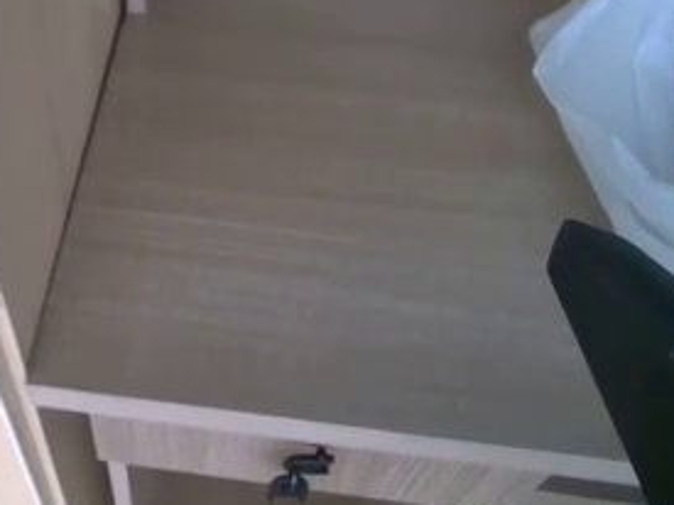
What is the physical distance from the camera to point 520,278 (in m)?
0.531

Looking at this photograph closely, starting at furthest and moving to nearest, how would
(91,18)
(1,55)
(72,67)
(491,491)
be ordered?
(491,491)
(91,18)
(72,67)
(1,55)

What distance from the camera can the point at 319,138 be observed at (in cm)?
57.2

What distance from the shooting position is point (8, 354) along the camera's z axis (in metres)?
0.396

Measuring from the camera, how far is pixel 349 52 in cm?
63.0

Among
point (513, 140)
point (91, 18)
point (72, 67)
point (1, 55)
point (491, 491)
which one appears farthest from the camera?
point (513, 140)

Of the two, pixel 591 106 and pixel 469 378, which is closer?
pixel 469 378

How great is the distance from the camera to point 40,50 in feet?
1.267

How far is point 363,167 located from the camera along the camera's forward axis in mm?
563

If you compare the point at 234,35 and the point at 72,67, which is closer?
the point at 72,67

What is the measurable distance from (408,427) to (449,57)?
30.8cm

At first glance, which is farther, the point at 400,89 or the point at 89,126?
the point at 400,89

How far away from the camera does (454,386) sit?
477mm

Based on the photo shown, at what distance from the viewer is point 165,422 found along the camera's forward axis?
1.480 ft

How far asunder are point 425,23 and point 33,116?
0.365 m

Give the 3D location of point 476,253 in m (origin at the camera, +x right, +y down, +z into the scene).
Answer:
(0.082, 0.001, 0.536)

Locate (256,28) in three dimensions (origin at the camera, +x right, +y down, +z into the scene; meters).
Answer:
(-0.063, -0.170, 0.629)

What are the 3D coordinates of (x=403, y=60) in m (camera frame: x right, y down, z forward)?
(0.045, -0.141, 0.635)

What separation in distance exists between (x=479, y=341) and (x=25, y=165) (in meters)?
0.274

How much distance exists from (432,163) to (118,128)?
212 mm

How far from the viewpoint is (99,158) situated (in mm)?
525

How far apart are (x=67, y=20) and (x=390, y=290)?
0.244 m

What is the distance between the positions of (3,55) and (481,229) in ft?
1.068
